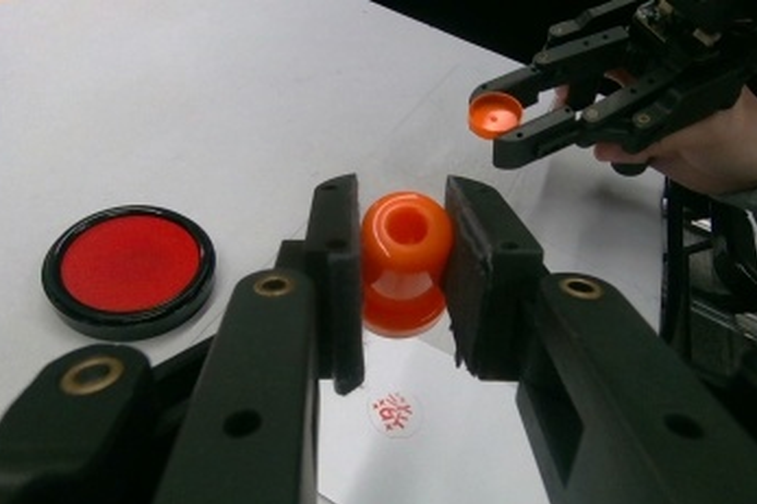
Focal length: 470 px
Operator: how wide the cap is?
Robot: Maybe 0.03 m.
Operator: How far from the camera would you say the cap is?
Robot: About 0.23 m.
Operator: Camera distance of the orange stamp?
Robot: It's roughly 0.10 m from the lens.
